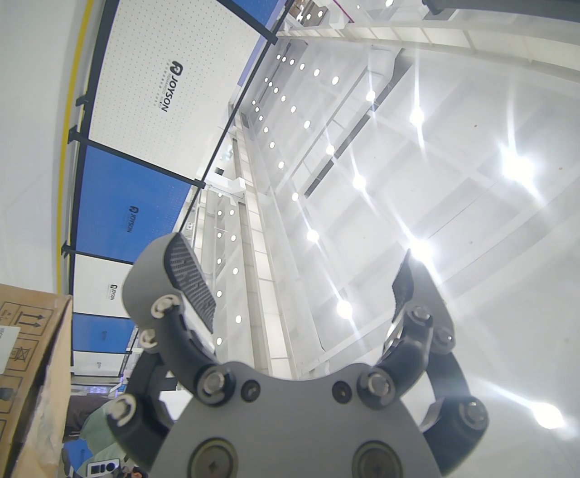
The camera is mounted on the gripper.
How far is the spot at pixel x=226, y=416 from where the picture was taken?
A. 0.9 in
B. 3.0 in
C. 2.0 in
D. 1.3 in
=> C. 2.0 in
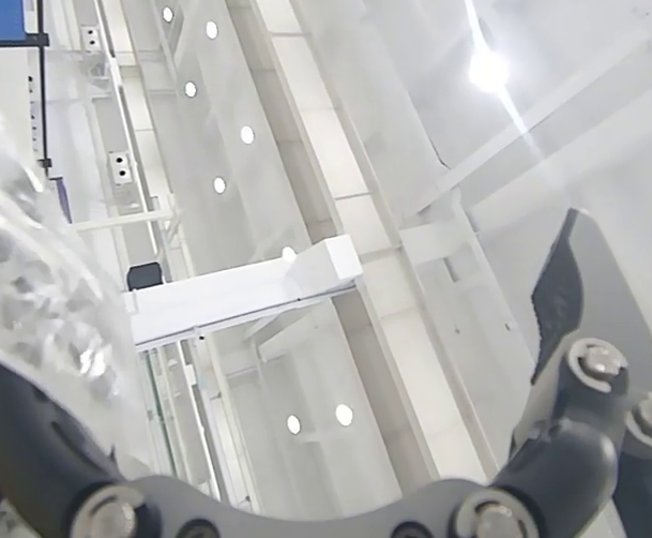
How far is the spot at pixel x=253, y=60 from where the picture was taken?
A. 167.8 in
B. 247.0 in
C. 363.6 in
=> B. 247.0 in
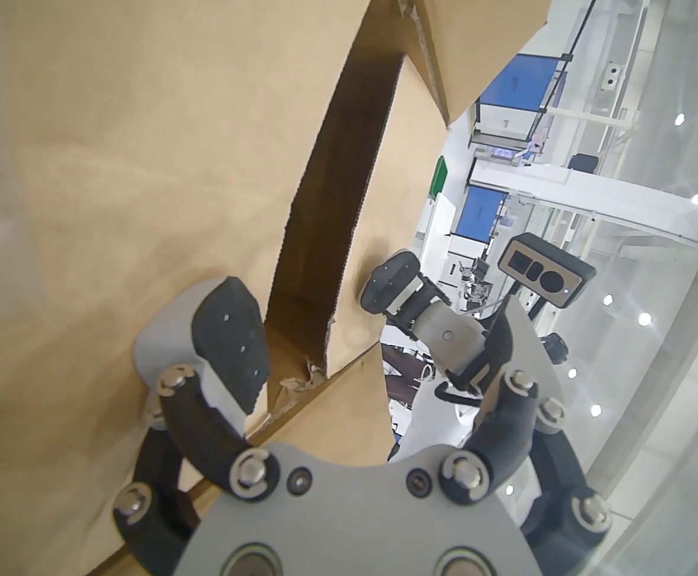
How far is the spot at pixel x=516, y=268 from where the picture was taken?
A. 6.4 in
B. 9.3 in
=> B. 9.3 in
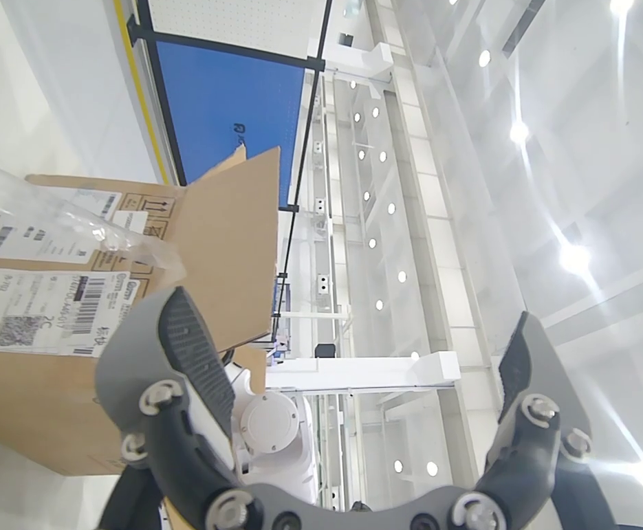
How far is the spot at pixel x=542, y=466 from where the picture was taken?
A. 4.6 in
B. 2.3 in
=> B. 2.3 in
